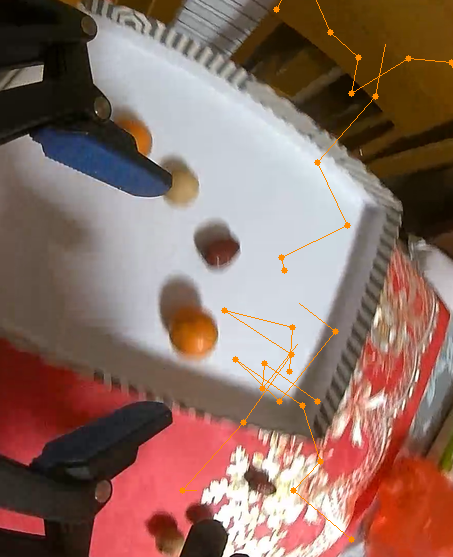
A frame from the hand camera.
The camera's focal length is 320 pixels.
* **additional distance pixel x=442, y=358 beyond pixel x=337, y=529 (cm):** 7.9
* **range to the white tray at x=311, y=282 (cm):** 25.9
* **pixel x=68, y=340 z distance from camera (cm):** 18.4
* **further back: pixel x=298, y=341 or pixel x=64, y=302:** pixel x=298, y=341
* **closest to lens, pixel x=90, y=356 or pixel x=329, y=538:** pixel x=90, y=356
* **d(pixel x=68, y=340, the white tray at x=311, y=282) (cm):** 19.2
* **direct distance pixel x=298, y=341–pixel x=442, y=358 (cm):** 27.6
